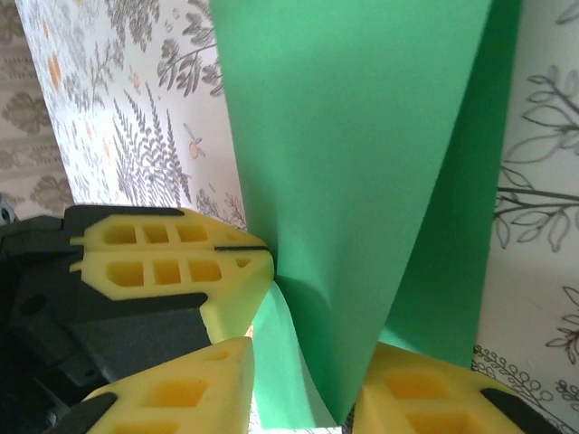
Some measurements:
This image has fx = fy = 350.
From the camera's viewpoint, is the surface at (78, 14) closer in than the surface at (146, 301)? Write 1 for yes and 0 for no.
0
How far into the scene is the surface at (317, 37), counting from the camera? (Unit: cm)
8.6
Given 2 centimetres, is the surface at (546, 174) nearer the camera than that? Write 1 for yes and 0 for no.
0
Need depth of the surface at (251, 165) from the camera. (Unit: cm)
12.8
